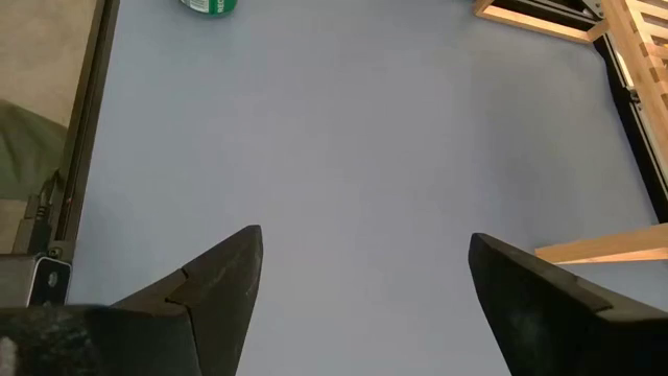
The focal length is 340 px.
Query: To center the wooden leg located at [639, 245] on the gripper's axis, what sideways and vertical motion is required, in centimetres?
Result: right by 26.0cm, down by 9.8cm
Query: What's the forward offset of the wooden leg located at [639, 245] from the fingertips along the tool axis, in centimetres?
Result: 16.9cm
